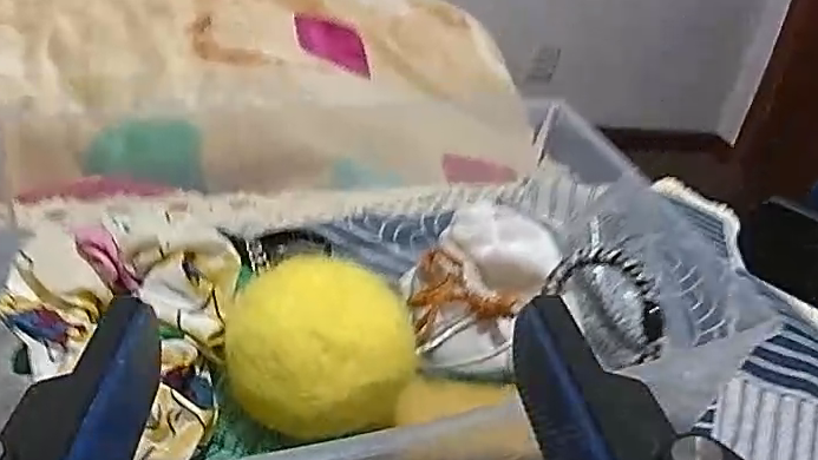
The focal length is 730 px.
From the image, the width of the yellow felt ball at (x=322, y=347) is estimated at 4.8cm.
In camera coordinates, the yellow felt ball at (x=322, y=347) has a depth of 16.6cm.
